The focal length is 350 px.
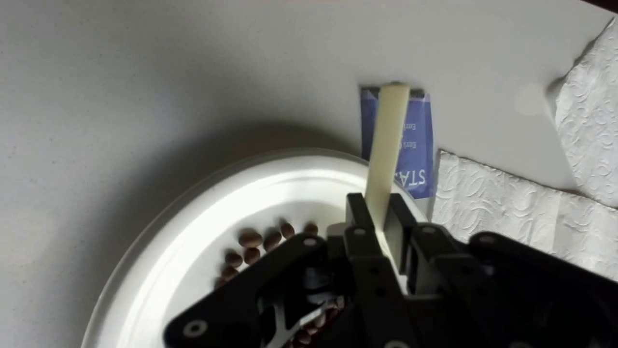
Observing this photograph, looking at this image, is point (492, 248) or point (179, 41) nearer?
point (492, 248)

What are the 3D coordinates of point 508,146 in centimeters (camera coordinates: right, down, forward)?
(17.7, -2.7, 31.9)

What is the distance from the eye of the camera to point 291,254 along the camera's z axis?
11.4cm

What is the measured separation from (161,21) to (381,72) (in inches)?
5.54

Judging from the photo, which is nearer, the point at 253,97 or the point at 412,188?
the point at 253,97

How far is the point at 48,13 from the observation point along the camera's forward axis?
153 millimetres

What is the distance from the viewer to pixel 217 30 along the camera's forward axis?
18.9cm

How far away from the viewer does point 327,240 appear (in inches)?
5.22

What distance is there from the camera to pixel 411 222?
5.46 inches

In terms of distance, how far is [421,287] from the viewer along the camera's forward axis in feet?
0.389

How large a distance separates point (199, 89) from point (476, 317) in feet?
0.531

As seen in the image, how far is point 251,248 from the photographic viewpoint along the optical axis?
0.199m

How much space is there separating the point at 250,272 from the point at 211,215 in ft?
0.269

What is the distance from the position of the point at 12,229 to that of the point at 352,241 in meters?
0.142

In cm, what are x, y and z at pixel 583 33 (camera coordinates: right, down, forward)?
(29.1, -15.3, 37.9)

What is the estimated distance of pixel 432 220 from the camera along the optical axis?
0.270 m

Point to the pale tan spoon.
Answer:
(390,127)

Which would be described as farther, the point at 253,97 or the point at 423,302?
the point at 253,97
